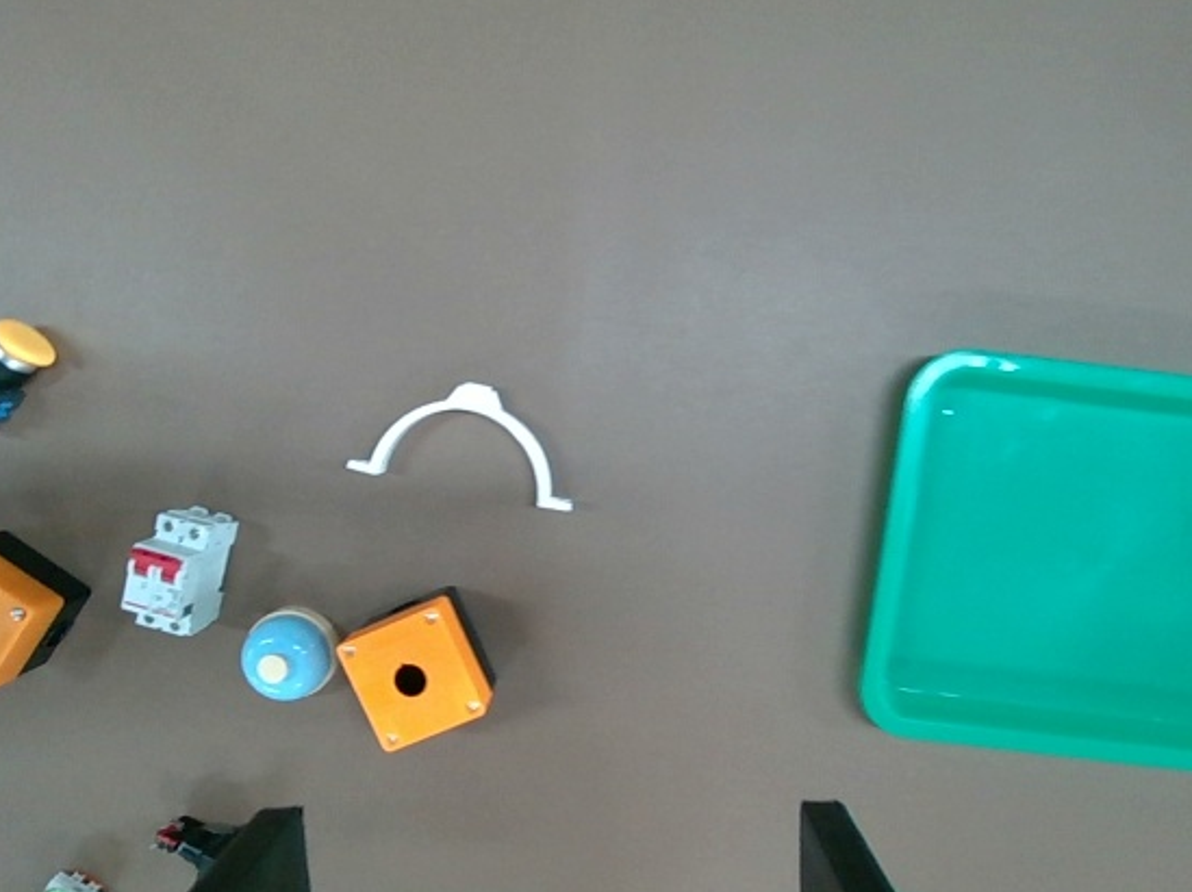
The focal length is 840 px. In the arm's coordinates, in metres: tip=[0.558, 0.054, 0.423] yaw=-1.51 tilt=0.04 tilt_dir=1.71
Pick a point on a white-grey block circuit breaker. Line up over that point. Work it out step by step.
White-grey block circuit breaker: pixel (176, 569)
Going straight down, the gripper lands at: (610, 526)
Gap right in the picture ≈ -0.270 m
Gap up in the picture ≈ -0.015 m
Picture right, in the arm's axes = (cos(yaw), sin(yaw)) = (cos(-1.51), sin(-1.51)) = (0.061, -0.998)
Picture up, in the arm's axes = (-sin(yaw), cos(yaw)) = (0.998, 0.061)
Move = gap right * picture right + gap up * picture up = -0.270 * (0.061, -0.998) + (-0.015) * (0.998, 0.061) = (-0.031, 0.269) m
Target = tip + move = (0.558, 0.054) + (-0.031, 0.269) = (0.527, 0.323) m
Length of the move = sqrt((-0.031)^2 + 0.269^2) = 0.271 m
Lined up already (within 0.02 m)? 0.271 >= 0.02, so no
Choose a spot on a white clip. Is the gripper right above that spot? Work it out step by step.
White clip: pixel (476, 400)
Going straight down, the gripper lands at: (610, 526)
Gap right in the picture ≈ -0.087 m
Gap up in the picture ≈ 0.088 m
Picture right, in the arm's axes = (cos(yaw), sin(yaw)) = (cos(-1.51), sin(-1.51)) = (0.061, -0.998)
Picture up, in the arm's axes = (-sin(yaw), cos(yaw)) = (0.998, 0.061)
Move = gap right * picture right + gap up * picture up = -0.087 * (0.061, -0.998) + 0.088 * (0.998, 0.061) = (0.083, 0.092) m
Target = tip + move = (0.558, 0.054) + (0.083, 0.092) = (0.641, 0.146) m
Length of the move = sqrt(0.083^2 + 0.092^2) = 0.124 m
Lined up (within 0.02 m)? 0.124 >= 0.02, so no
